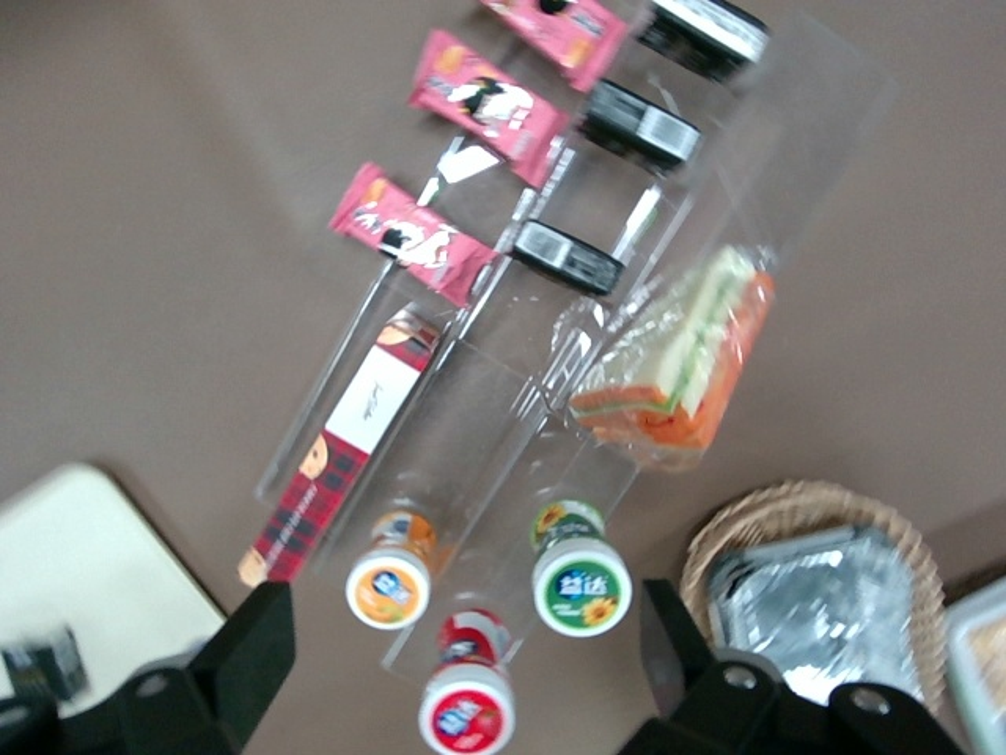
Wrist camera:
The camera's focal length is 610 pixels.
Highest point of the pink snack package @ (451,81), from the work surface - 2.8 inches
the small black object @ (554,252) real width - 1.1 inches
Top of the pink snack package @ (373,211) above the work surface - 2.7 inches
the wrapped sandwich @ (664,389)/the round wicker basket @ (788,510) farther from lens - The round wicker basket
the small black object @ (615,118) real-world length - 2.9 inches
